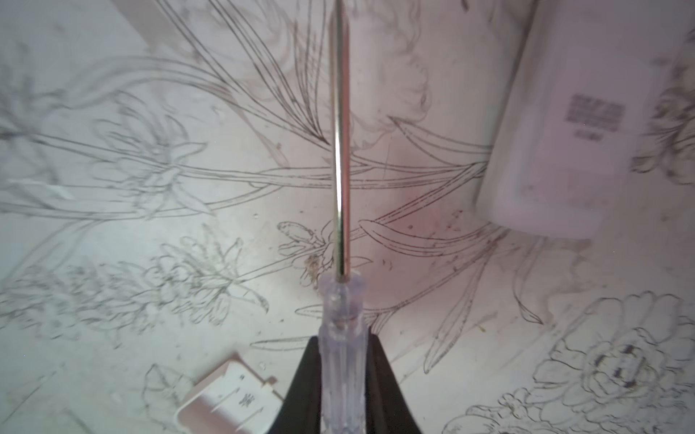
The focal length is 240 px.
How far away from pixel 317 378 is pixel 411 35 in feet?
0.386

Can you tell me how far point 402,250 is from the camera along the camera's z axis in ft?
0.393

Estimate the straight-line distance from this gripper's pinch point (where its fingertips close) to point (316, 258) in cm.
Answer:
3.9

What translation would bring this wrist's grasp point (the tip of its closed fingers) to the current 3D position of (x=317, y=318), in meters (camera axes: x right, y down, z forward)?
(-0.011, 0.001, 0.031)

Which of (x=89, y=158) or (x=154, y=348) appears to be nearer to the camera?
(x=89, y=158)

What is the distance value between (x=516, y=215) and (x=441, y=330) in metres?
0.070

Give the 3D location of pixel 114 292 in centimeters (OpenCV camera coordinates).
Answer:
(-10.4, 3.5, 11.2)

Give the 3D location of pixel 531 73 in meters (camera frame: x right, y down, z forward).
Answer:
(0.073, -0.050, 0.094)

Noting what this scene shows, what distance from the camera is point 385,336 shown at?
13.2 centimetres

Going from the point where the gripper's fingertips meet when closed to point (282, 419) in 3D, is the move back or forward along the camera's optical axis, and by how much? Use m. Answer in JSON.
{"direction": "back", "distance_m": 0.037}

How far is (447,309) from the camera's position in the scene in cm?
13.1

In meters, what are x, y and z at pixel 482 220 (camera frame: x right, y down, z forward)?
(0.069, 0.004, 0.120)

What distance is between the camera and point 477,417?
155mm

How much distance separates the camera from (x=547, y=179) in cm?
10.1

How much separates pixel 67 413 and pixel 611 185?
0.279 metres

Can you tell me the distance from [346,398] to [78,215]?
0.127 meters

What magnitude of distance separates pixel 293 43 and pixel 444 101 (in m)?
0.065

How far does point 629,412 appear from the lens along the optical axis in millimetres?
167

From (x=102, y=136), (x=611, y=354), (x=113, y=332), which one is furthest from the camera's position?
(x=611, y=354)

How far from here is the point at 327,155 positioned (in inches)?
4.15

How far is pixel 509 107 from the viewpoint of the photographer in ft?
0.339

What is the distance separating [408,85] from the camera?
101mm

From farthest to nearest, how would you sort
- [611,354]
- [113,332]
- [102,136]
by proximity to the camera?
[611,354]
[113,332]
[102,136]

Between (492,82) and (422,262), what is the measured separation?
0.081m

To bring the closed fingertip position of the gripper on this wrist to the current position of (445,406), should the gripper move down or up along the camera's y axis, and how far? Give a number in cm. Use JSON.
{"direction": "down", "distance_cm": 6.2}

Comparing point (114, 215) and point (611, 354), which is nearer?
point (114, 215)

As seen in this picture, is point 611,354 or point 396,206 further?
point 611,354
